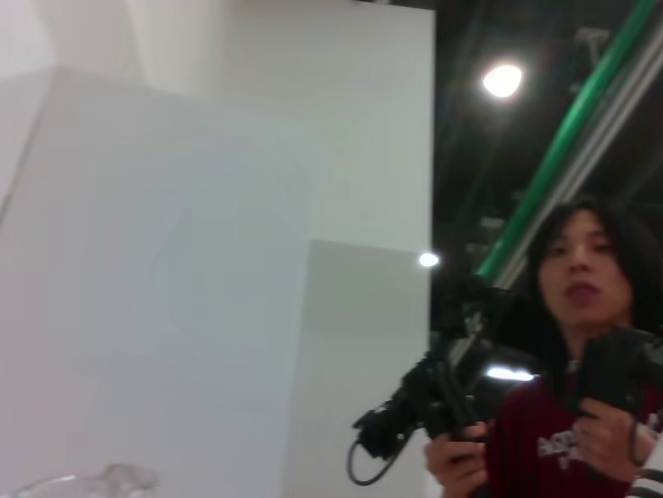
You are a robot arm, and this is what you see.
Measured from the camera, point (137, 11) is 4.4 ft away.
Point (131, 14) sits 4.2 ft from the camera.
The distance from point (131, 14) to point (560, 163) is 9.3 ft.
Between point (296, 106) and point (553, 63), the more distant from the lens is point (553, 63).
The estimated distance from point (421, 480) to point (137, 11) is 4.1 ft.
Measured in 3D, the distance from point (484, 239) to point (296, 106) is 10.6 ft.
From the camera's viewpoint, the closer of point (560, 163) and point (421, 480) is point (421, 480).
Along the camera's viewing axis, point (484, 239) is 17.1 ft out.
